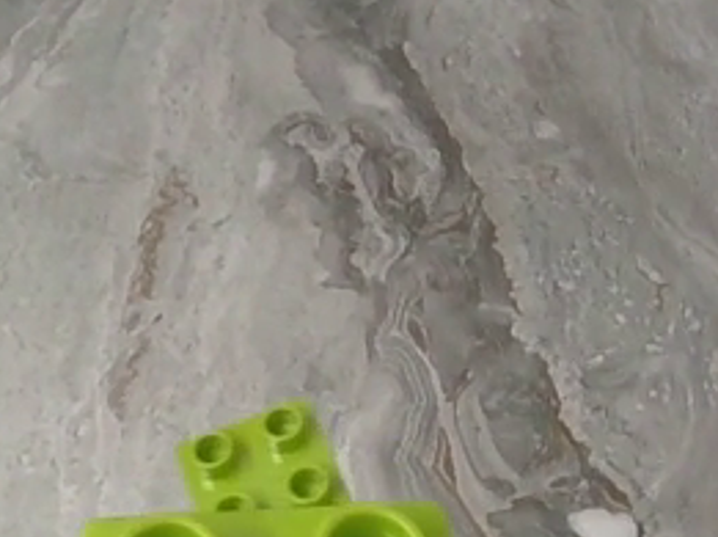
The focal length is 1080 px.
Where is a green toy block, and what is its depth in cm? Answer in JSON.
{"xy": [270, 458], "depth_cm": 22.9}
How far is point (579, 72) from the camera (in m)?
0.458
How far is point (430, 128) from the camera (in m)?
0.450
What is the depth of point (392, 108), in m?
0.462
